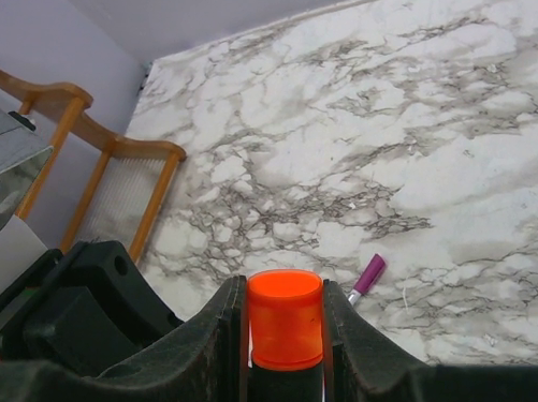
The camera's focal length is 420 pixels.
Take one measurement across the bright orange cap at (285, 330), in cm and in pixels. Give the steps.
Physical size ≈ 3.6 cm
Endpoints: (285, 270), (285, 370)
Size in pixels = 370 − 270 = 100 px
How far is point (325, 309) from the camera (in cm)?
11.5
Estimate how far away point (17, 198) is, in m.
0.129
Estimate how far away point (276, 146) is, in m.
0.549
